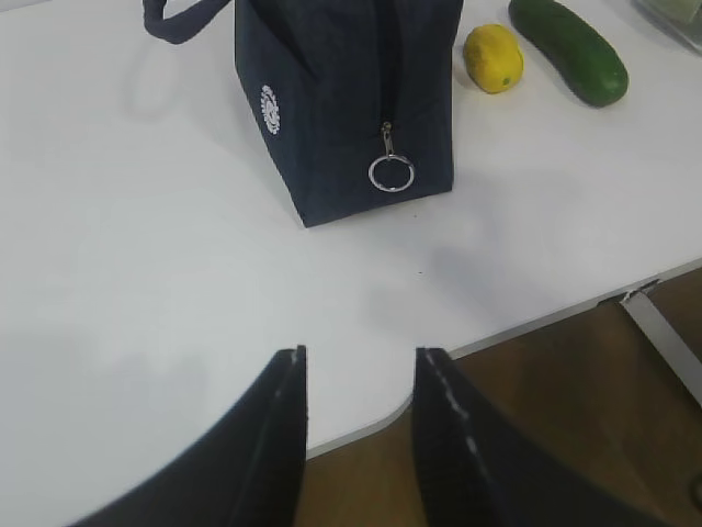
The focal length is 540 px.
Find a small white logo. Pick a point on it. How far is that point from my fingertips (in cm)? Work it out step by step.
Where the fingertips would meet: at (360, 387), depth ≈ 12.0 cm
Small white logo: at (269, 108), depth ≈ 43.1 cm
Forward = object depth - fingertip depth = 43.1 - 12.0 = 31.1 cm
Right of the fingertips ≈ -6.7 cm
Down from the fingertips ≈ -14.1 cm
Total distance = √(forward² + right² + down²) = √(31.1² + (-6.7)² + (-14.1)²) = 34.8 cm
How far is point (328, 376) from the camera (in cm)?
38.5
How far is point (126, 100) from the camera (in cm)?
56.5
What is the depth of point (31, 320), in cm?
42.2
